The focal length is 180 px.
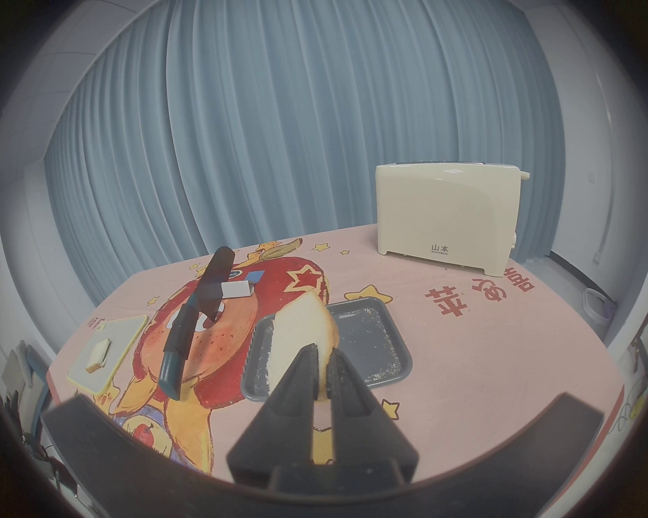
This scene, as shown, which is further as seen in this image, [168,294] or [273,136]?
[273,136]

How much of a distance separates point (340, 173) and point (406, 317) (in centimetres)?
84.5

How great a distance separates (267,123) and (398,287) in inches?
37.14

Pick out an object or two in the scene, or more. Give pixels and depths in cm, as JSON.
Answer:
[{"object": "bread", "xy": [302, 334], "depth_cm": 9.9}]

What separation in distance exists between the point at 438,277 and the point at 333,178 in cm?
78.0

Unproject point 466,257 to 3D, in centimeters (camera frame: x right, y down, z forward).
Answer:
(21.4, -0.3, 22.1)

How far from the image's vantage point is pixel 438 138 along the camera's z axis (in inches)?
29.75

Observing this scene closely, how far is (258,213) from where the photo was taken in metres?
0.94

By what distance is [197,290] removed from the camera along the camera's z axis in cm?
20.1

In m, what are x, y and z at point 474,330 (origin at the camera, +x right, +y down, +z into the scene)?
(0.162, 0.077, 0.147)

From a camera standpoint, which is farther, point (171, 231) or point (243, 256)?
point (171, 231)

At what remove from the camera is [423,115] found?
69.9 centimetres

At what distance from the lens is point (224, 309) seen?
10.01 inches

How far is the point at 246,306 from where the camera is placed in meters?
0.26

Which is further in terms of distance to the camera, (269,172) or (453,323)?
(269,172)

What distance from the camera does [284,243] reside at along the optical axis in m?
0.47

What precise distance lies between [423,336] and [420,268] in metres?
0.13

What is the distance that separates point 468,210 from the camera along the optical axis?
0.19 metres
